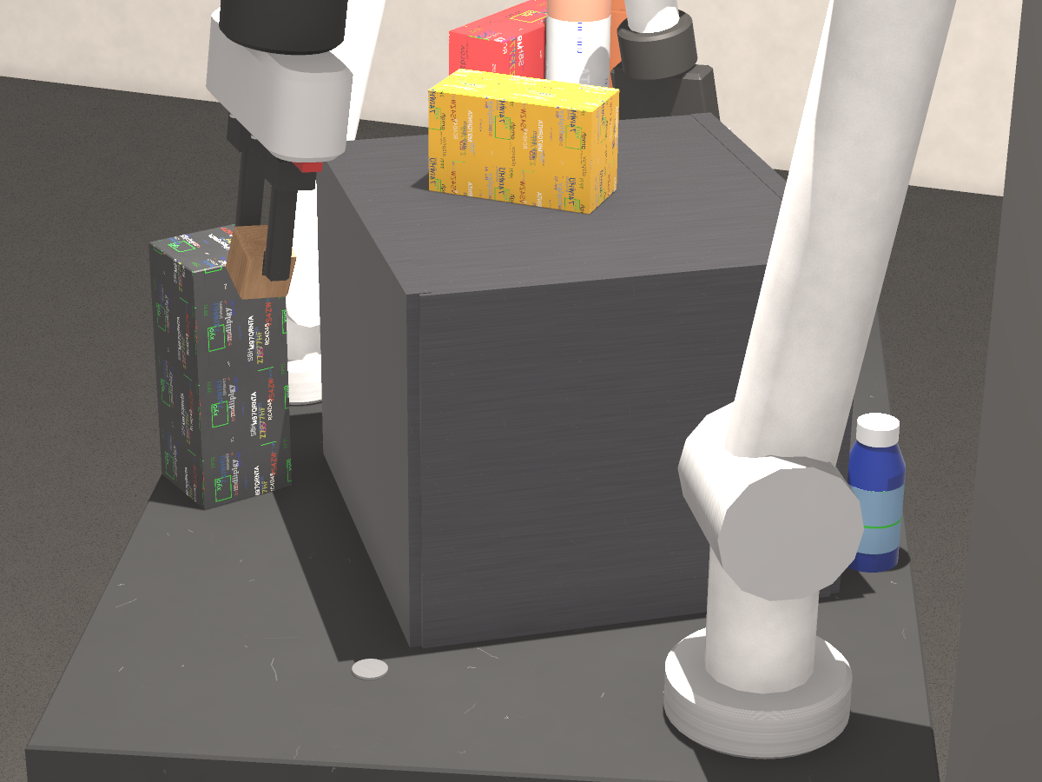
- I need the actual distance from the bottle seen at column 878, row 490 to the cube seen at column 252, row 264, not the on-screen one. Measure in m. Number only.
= 0.56
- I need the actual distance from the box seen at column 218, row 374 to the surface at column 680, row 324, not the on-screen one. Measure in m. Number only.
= 0.38
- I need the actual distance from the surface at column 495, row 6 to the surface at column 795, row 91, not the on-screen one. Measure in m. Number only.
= 0.70
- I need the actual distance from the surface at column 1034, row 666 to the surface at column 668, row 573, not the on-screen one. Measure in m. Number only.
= 0.59
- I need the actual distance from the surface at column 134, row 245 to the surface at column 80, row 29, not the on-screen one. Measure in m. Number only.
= 1.09
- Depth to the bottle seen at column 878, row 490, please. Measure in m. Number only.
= 1.71
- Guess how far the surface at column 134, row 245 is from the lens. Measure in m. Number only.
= 4.79
